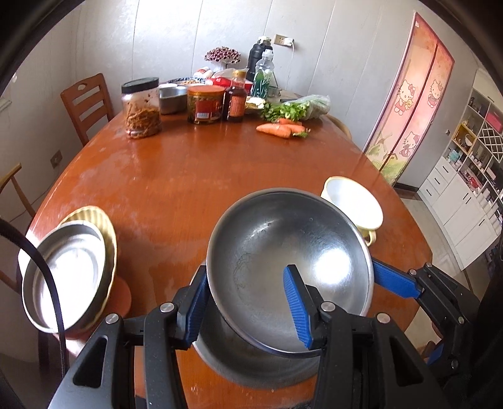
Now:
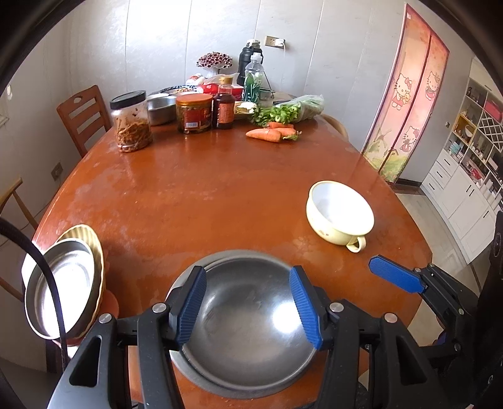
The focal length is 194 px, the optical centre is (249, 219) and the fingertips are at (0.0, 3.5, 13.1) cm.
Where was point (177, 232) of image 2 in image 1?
[192, 220]
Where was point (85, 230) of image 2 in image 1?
[94, 212]
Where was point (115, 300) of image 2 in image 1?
[127, 288]
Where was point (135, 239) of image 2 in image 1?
[146, 225]
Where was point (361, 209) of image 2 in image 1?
[372, 205]
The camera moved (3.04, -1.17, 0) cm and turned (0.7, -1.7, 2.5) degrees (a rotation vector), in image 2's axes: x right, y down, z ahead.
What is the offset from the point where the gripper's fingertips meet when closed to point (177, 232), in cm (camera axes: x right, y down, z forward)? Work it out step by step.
Match in image 1: (192, 220)
Lens distortion: too large to triangulate
Estimated depth ≈ 25.8 cm
Right of the camera ≈ -10.1 cm
Down from the camera ≈ 1.9 cm
From the fingertips = (right, down, depth) - fingertips = (-10.1, 1.9, 25.8) - (0.0, 3.5, 13.1) = (-10.1, -1.6, 12.7) cm
If I closed now, would that point be between the fingertips? no
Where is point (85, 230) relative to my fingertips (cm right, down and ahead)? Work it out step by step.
Match in image 1: (94, 212)
Lens distortion: too large to triangulate
Estimated depth ≈ 18.0 cm
Right of the camera ≈ -20.8 cm
Down from the camera ≈ 1.4 cm
From the fingertips = (right, down, depth) - fingertips = (-20.8, 1.4, 18.0) - (0.0, 3.5, 13.1) = (-20.8, -2.1, 4.9) cm
If I closed now, would that point be between the fingertips? no
